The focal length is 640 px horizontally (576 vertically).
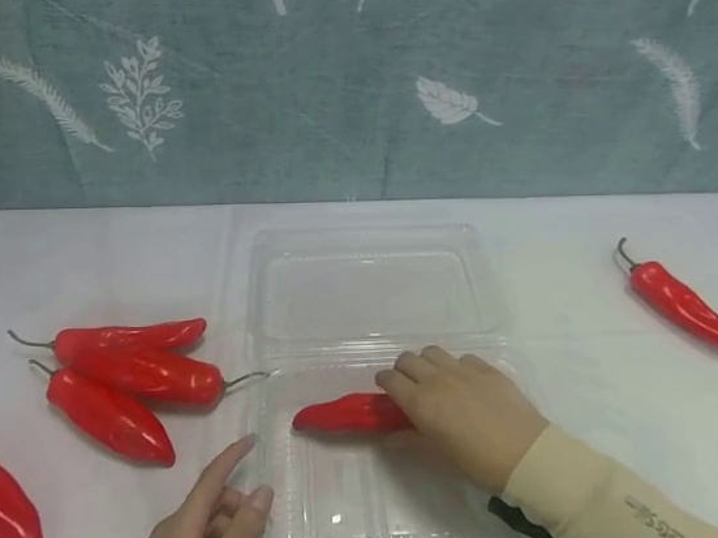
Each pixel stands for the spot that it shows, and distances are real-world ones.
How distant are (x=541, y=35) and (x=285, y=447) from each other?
45.2cm

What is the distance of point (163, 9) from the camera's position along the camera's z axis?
0.508 m

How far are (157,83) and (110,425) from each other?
13.06 inches

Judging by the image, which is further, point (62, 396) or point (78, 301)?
point (78, 301)

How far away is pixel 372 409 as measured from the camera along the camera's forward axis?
1.776 feet

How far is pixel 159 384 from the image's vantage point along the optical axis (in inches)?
20.60

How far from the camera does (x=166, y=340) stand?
0.554 m

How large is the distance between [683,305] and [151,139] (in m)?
0.537

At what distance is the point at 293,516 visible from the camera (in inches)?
19.73

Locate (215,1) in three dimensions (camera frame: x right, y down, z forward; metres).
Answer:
(-0.119, -0.246, 0.504)

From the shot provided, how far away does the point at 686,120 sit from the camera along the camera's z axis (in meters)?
0.666

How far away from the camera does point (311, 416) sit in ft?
1.765

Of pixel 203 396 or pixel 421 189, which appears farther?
pixel 421 189

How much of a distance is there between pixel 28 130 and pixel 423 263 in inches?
16.32

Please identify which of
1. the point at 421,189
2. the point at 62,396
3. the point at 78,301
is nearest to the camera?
the point at 62,396

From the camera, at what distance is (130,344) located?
1.786 feet

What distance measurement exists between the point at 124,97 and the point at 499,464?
0.467m

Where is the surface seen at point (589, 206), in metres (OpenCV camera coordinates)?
(0.258, -0.080, 0.734)

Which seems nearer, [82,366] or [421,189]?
[82,366]

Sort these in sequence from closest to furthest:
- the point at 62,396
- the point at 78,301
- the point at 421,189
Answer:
1. the point at 62,396
2. the point at 78,301
3. the point at 421,189

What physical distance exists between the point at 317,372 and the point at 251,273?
136 mm

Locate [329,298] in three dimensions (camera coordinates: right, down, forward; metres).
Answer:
(-0.029, 0.030, 0.619)

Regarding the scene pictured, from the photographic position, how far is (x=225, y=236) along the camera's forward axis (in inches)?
26.38
